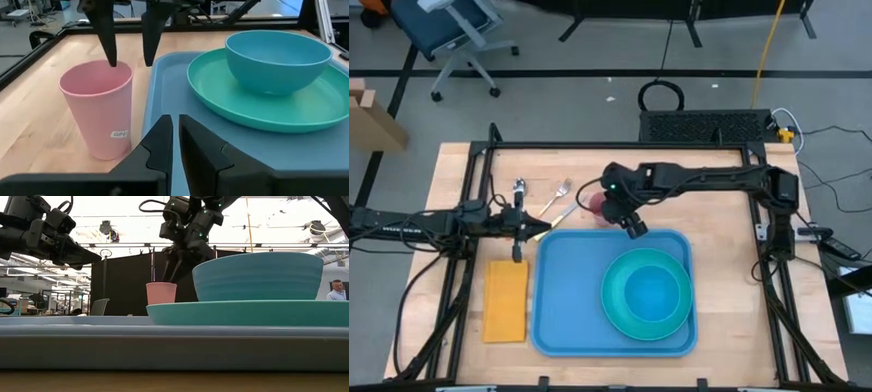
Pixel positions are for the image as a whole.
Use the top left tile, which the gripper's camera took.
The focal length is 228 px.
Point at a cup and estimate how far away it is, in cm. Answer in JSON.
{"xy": [97, 111], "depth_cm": 23.3}
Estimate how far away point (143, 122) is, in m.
0.325
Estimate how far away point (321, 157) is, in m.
0.267
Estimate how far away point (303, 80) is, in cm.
30.7
